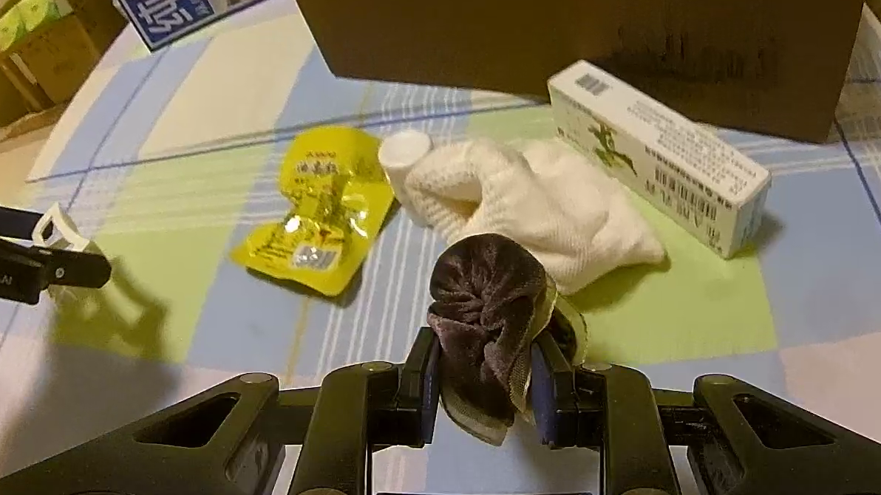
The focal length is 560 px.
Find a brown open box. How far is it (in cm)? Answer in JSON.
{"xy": [573, 8], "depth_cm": 27.0}
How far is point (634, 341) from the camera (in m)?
0.226
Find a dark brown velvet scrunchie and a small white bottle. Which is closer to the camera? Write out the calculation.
Dark brown velvet scrunchie: at (485, 312), depth: about 13.2 cm
Small white bottle: at (403, 160), depth: about 25.9 cm
Comparison: 13.2 < 25.9
Closer: dark brown velvet scrunchie
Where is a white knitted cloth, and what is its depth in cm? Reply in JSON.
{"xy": [544, 208], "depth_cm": 21.7}
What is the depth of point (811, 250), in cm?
23.1
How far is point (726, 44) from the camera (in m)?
0.248
